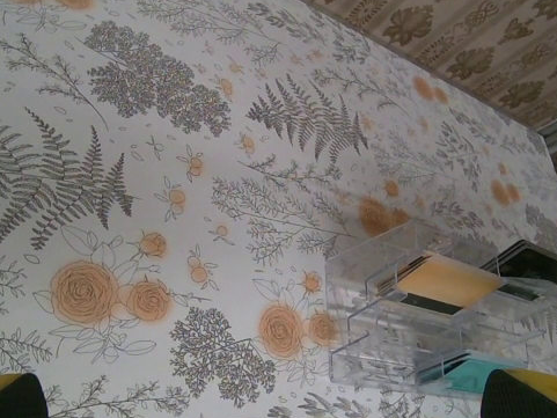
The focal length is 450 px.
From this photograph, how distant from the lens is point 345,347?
353 millimetres

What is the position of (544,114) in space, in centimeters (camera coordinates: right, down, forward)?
(48.2, -17.1, 84.6)

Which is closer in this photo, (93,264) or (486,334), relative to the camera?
(93,264)

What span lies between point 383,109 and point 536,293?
0.869ft

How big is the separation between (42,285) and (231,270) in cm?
13.1

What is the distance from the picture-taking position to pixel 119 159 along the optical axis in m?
0.32

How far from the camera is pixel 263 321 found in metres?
0.34

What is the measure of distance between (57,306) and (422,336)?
321 millimetres

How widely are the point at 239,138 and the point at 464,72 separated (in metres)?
0.49

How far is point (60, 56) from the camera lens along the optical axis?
0.32 metres

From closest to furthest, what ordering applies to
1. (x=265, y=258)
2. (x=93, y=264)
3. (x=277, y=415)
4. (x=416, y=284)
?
1. (x=93, y=264)
2. (x=277, y=415)
3. (x=416, y=284)
4. (x=265, y=258)

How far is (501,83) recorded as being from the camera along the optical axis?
30.03 inches

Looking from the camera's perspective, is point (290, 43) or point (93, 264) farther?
point (290, 43)

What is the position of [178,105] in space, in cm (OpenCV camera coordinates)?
(-8.2, -8.5, 37.1)

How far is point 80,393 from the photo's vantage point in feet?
0.80

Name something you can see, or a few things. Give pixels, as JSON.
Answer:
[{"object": "clear rack", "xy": [378, 331]}]

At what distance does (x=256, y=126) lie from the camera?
414 millimetres

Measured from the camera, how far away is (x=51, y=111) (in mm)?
303
